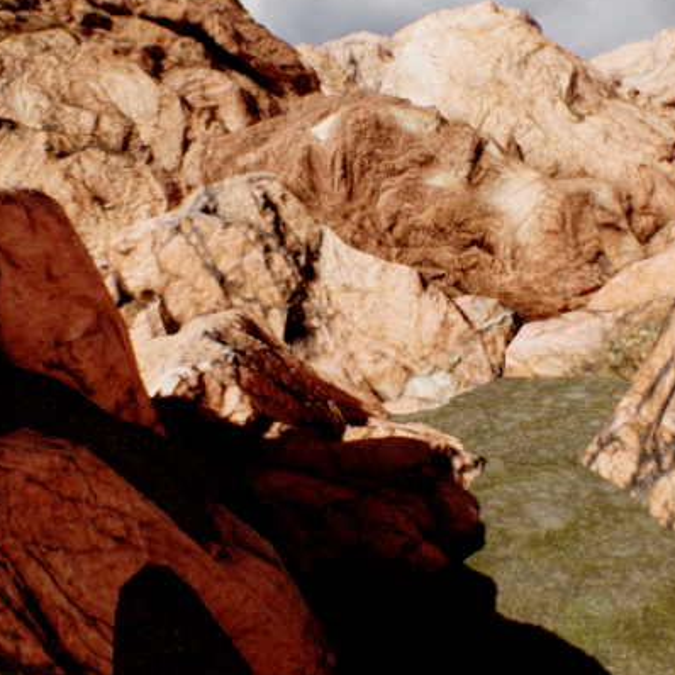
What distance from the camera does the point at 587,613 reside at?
9862 mm

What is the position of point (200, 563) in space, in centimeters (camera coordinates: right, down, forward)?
(-175, 297, 755)

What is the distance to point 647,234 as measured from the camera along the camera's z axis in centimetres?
2846

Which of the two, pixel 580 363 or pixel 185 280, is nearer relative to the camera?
pixel 580 363

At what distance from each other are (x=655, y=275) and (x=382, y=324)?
42.0ft

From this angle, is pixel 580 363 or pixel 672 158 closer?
pixel 580 363

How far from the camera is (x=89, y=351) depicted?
29.5ft

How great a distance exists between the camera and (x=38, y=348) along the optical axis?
26.8 ft

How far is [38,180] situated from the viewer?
105 feet

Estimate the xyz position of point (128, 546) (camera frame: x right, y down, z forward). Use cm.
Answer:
(-233, 236, 658)

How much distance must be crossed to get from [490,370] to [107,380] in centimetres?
1878

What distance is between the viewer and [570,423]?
1825 centimetres

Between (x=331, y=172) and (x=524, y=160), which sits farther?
(x=524, y=160)

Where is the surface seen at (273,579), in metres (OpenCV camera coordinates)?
(-0.96, 3.84, 9.02)

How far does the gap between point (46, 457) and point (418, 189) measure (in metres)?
23.2

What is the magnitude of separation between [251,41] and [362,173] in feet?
94.7

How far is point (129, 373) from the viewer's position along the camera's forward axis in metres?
10.1

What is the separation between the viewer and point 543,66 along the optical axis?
30385mm

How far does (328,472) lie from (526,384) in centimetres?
1177

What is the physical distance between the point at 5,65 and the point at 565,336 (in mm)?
35513

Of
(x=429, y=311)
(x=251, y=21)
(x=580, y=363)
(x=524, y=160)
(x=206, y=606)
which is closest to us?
(x=206, y=606)

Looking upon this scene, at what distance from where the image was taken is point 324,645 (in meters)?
9.42

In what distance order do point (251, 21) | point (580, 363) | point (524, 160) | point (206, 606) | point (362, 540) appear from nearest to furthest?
point (206, 606) < point (362, 540) < point (580, 363) < point (524, 160) < point (251, 21)
